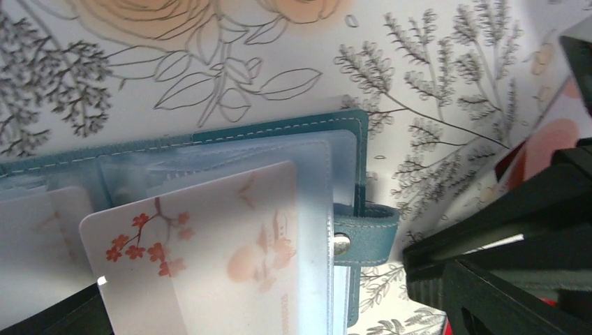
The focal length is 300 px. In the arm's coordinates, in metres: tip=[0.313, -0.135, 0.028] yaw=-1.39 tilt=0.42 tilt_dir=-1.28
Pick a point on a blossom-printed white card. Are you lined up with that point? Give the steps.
Blossom-printed white card: at (192, 251)
Where the gripper would land: (293, 261)
Offset right in the image ~ -0.031 m
Offset up in the image ~ 0.016 m
Image right, in the arm's axes = (cos(yaw), sin(yaw)) = (cos(-1.39), sin(-1.39)) = (0.180, -0.984)
Image up, in the arm's axes = (-sin(yaw), cos(yaw)) = (0.984, 0.180)
Move = offset right * image right + offset up * image up = -0.031 * (0.180, -0.984) + 0.016 * (0.984, 0.180) = (0.010, 0.033) m
Goal = tip + move = (0.313, -0.135) + (0.010, 0.033) = (0.323, -0.102) m
Distance to move = sqrt(0.010**2 + 0.033**2) = 0.034 m
Lined up (within 0.02 m)? 0.034 >= 0.02, so no
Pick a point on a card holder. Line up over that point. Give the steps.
Card holder: at (366, 227)
Where the gripper would land: (293, 261)
Offset right in the image ~ 0.027 m
Offset up in the image ~ 0.007 m
Image right, in the arm's axes = (cos(yaw), sin(yaw)) = (cos(-1.39), sin(-1.39)) = (0.180, -0.984)
Image up, in the arm's axes = (-sin(yaw), cos(yaw)) = (0.984, 0.180)
Move = offset right * image right + offset up * image up = 0.027 * (0.180, -0.984) + 0.007 * (0.984, 0.180) = (0.012, -0.025) m
Goal = tip + move = (0.313, -0.135) + (0.012, -0.025) = (0.325, -0.160) m
Distance to move = sqrt(0.012**2 + (-0.025)**2) = 0.028 m
Lined up to begin with (within 0.02 m)? 0.028 >= 0.02, so no
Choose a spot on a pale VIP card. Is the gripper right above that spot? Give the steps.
Pale VIP card: at (46, 273)
Where the gripper would land: (293, 261)
Offset right in the image ~ -0.067 m
Offset up in the image ~ 0.014 m, ignoring height (the point only appears below the landing spot because of the viewpoint)
Image right, in the arm's axes = (cos(yaw), sin(yaw)) = (cos(-1.39), sin(-1.39)) = (0.180, -0.984)
Image up, in the arm's axes = (-sin(yaw), cos(yaw)) = (0.984, 0.180)
Move = offset right * image right + offset up * image up = -0.067 * (0.180, -0.984) + 0.014 * (0.984, 0.180) = (0.002, 0.068) m
Goal = tip + move = (0.313, -0.135) + (0.002, 0.068) = (0.315, -0.067) m
Distance to move = sqrt(0.002**2 + 0.068**2) = 0.068 m
Lined up (within 0.02 m)? 0.068 >= 0.02, so no
